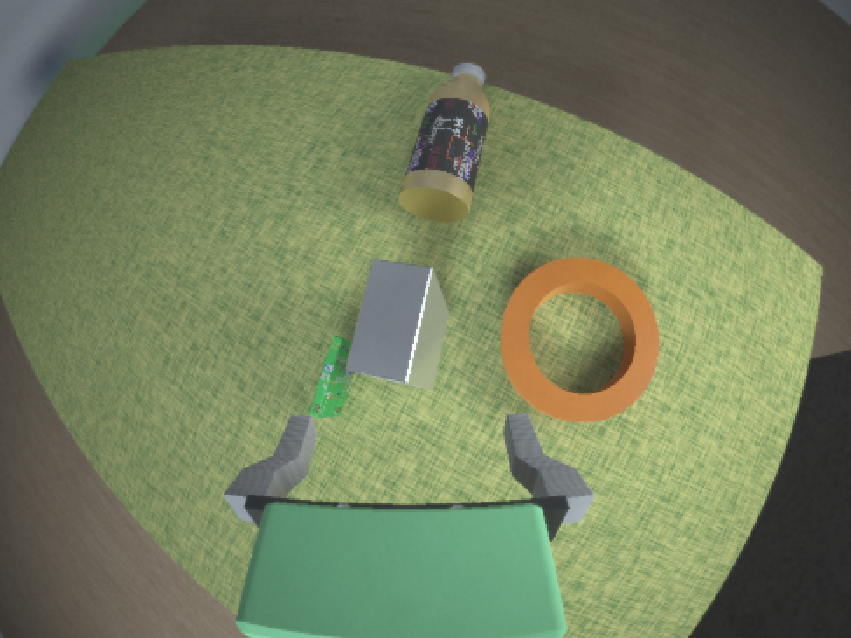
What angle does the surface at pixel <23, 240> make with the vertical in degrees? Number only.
90
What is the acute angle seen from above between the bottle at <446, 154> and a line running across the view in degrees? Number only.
77
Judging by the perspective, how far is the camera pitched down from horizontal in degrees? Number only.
75
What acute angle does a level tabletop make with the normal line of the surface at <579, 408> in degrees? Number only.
90
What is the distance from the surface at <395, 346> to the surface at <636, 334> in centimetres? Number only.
16.6
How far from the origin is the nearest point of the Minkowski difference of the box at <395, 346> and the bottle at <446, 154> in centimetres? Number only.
7.1
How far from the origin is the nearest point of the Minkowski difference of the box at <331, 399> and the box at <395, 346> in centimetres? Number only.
2.7
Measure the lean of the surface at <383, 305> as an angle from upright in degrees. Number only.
90
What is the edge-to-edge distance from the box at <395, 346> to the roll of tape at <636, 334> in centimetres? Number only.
3.9
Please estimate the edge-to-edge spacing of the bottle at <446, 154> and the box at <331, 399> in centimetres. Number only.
10.9
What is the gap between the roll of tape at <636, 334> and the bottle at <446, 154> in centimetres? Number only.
6.4
